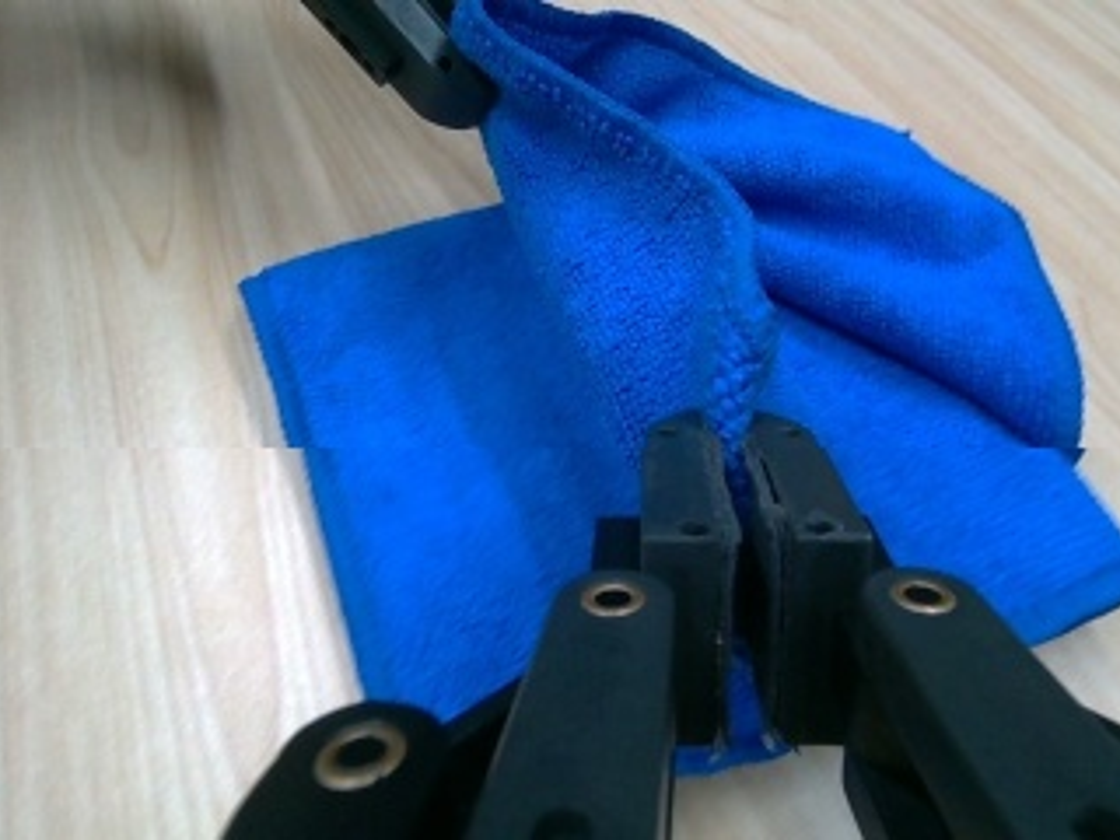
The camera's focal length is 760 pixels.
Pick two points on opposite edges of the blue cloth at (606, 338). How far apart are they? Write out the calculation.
Physical size ≈ 18.1 cm
Opposite edges: (276, 382), (1043, 282)
Apparent size = √((1043 - 276)² + (382 - 282)²) = 773 px
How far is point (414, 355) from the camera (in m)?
0.184
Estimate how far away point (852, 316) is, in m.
0.175
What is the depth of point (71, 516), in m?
0.160
